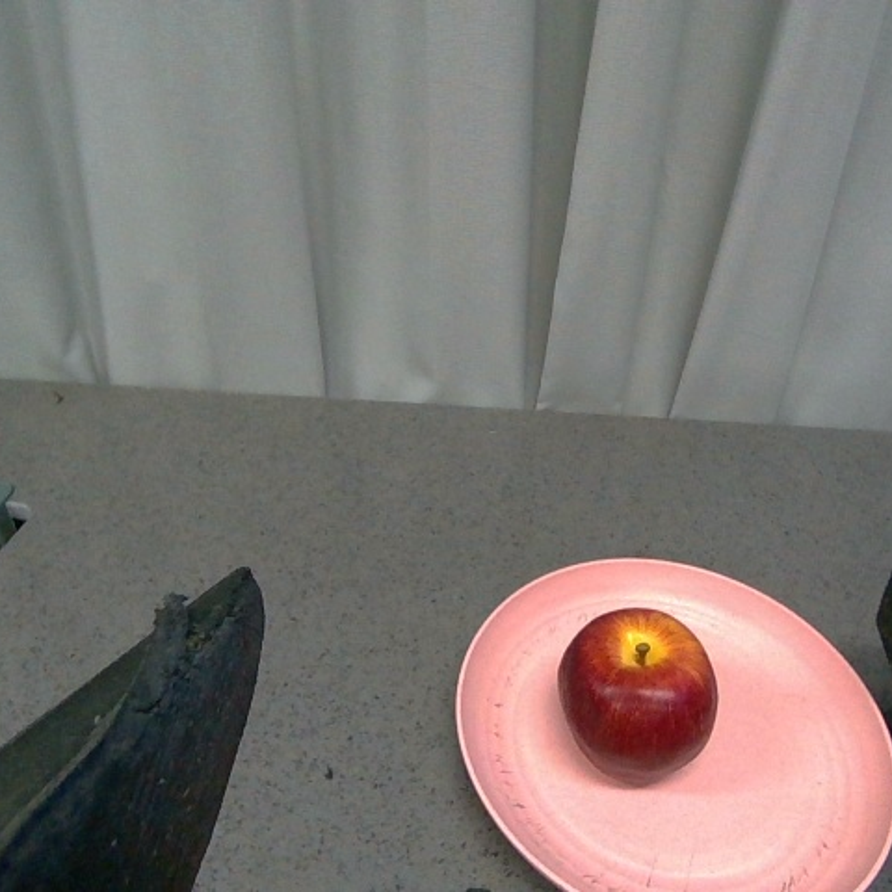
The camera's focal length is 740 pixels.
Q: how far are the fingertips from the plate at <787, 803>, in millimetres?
roughly 341 mm

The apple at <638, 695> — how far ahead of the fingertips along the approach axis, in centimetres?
roughly 16.2 cm

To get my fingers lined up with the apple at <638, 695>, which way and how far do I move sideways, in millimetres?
right: 56 mm

